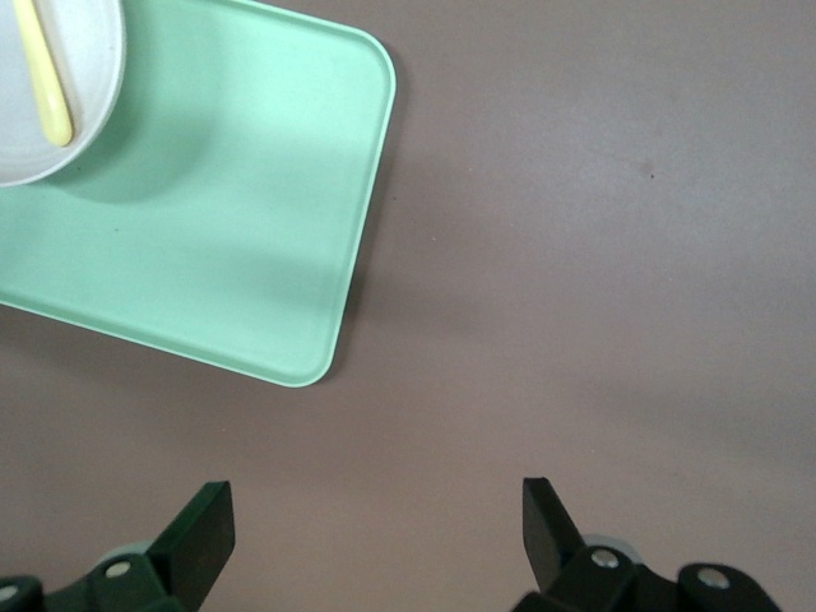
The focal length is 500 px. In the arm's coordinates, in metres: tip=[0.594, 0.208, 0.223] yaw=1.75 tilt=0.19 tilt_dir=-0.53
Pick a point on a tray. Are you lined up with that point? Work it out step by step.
Tray: at (196, 236)
Going straight down, the gripper lands at: (430, 311)
Offset right in the image ~ -0.178 m
Offset up in the image ~ 0.057 m
Image right, in the arm's axes = (cos(yaw), sin(yaw)) = (cos(1.75), sin(1.75)) = (-0.178, 0.984)
Image up, in the arm's axes = (-sin(yaw), cos(yaw)) = (-0.984, -0.178)
Move = offset right * image right + offset up * image up = -0.178 * (-0.178, 0.984) + 0.057 * (-0.984, -0.178) = (-0.024, -0.185) m
Target = tip + move = (0.594, 0.208) + (-0.024, -0.185) = (0.570, 0.023) m
Length of the move = sqrt((-0.024)**2 + (-0.185)**2) = 0.187 m
Lined up (within 0.02 m)? 0.187 >= 0.02, so no
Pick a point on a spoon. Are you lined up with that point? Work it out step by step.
Spoon: at (52, 107)
Going straight down, the gripper lands at: (430, 311)
Offset right in the image ~ -0.267 m
Offset up in the image ~ 0.149 m
Image right, in the arm's axes = (cos(yaw), sin(yaw)) = (cos(1.75), sin(1.75)) = (-0.178, 0.984)
Image up, in the arm's axes = (-sin(yaw), cos(yaw)) = (-0.984, -0.178)
Move = offset right * image right + offset up * image up = -0.267 * (-0.178, 0.984) + 0.149 * (-0.984, -0.178) = (-0.099, -0.289) m
Target = tip + move = (0.594, 0.208) + (-0.099, -0.289) = (0.495, -0.081) m
Length of the move = sqrt((-0.099)**2 + (-0.289)**2) = 0.305 m
Lined up (within 0.02 m)? 0.305 >= 0.02, so no
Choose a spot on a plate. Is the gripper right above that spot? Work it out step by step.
Plate: at (83, 31)
Going straight down, the gripper lands at: (430, 311)
Offset right in the image ~ -0.235 m
Offset up in the image ~ 0.198 m
Image right, in the arm's axes = (cos(yaw), sin(yaw)) = (cos(1.75), sin(1.75)) = (-0.178, 0.984)
Image up, in the arm's axes = (-sin(yaw), cos(yaw)) = (-0.984, -0.178)
Move = offset right * image right + offset up * image up = -0.235 * (-0.178, 0.984) + 0.198 * (-0.984, -0.178) = (-0.153, -0.266) m
Target = tip + move = (0.594, 0.208) + (-0.153, -0.266) = (0.441, -0.058) m
Length of the move = sqrt((-0.153)**2 + (-0.266)**2) = 0.307 m
Lined up (within 0.02 m)? 0.307 >= 0.02, so no
